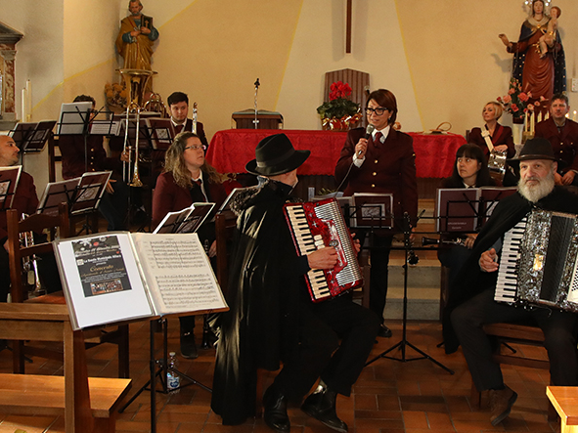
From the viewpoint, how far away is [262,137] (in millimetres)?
8447

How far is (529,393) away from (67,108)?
534 centimetres

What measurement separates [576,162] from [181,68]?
568cm

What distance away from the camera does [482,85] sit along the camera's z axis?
10979 mm

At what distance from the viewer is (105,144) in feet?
35.7

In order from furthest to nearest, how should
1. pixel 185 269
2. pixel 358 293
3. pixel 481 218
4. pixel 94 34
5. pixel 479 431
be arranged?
pixel 94 34 → pixel 358 293 → pixel 481 218 → pixel 479 431 → pixel 185 269

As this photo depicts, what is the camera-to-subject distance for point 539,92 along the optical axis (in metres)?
10.5

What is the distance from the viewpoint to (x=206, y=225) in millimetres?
5414

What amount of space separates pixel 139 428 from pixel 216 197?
189cm

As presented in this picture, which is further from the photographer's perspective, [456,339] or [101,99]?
[101,99]

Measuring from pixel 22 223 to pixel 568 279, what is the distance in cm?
297

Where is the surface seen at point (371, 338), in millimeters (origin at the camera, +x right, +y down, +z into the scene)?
(432, 632, 4094)

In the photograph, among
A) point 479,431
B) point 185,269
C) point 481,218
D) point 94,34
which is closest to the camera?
point 185,269

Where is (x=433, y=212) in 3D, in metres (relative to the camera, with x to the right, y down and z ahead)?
(1.50, -0.04, 7.99)

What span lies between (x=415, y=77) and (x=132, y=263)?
901cm

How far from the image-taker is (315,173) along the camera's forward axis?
333 inches

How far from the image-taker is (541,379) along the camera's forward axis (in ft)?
15.7

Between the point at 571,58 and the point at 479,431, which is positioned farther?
the point at 571,58

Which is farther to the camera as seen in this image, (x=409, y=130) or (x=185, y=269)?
(x=409, y=130)

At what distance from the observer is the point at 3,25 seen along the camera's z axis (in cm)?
930

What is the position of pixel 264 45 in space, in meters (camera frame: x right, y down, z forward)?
(-0.34, -2.46, 11.09)

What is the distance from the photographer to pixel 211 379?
4.78m

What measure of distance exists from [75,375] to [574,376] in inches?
97.6
